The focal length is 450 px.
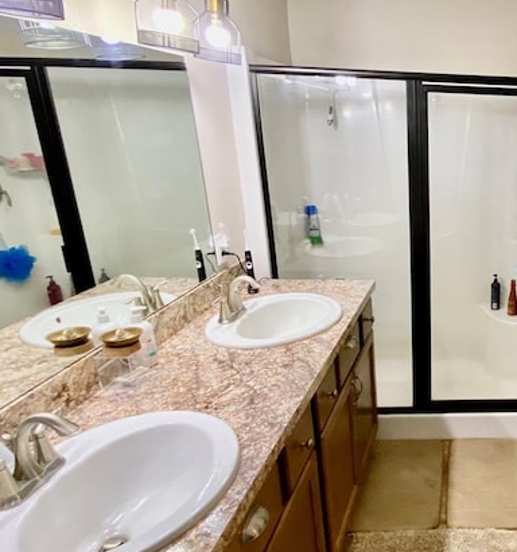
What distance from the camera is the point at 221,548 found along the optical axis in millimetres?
717

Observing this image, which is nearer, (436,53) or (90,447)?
(90,447)

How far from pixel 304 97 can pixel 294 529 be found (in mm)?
2196

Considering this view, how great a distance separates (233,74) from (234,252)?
751mm

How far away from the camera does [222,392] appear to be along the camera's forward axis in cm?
117

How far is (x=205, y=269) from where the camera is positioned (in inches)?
74.5

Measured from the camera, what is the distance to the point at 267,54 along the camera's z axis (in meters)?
2.10

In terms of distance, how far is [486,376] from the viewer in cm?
250

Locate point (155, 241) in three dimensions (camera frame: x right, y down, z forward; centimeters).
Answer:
(-35, -12, 163)

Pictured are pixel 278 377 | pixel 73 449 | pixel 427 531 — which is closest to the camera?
pixel 73 449

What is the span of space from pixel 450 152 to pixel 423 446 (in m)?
1.67

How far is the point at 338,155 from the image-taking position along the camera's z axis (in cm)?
268

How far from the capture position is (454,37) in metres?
2.20

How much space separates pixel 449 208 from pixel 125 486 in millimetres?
2287

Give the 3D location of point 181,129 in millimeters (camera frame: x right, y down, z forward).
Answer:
(-275, -540, 1742)

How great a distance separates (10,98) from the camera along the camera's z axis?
1.11m

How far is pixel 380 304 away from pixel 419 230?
0.76m

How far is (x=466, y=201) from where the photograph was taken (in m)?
2.56

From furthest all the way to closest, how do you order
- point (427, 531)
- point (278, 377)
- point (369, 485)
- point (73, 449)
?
point (369, 485), point (427, 531), point (278, 377), point (73, 449)

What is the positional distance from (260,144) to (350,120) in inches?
32.4

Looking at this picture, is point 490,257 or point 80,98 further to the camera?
point 490,257

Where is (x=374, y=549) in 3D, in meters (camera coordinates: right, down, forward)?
(0.46, 1.07, 1.66)

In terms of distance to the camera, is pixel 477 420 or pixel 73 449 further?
pixel 477 420
